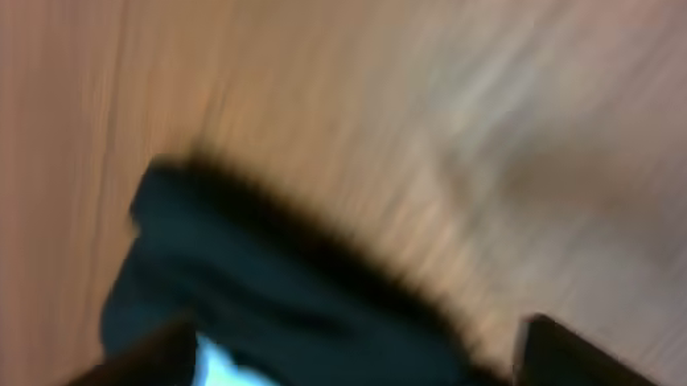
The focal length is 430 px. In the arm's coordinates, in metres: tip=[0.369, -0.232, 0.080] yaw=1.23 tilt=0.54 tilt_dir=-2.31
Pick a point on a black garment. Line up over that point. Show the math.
Black garment: pixel (299, 312)
Spot straight below the gripper: (470, 221)
Gap right in the picture: about -0.081 m
Gap up in the picture: about -0.059 m
Picture right, in the arm's axes = (cos(yaw), sin(yaw)) = (cos(1.23), sin(1.23)) = (0.334, 0.942)
Picture up, in the arm's axes = (-sin(yaw), cos(yaw)) = (-0.942, 0.334)
Move = gap right * picture right + gap up * picture up = -0.081 * (0.334, 0.942) + (-0.059) * (-0.942, 0.334) = (0.029, -0.096) m
New position = tip + move = (0.369, -0.232) + (0.029, -0.096) = (0.398, -0.328) m
Length of the move = sqrt(0.029^2 + (-0.096)^2) = 0.100 m
Lined up already (within 0.02 m)? 0.100 >= 0.02, so no
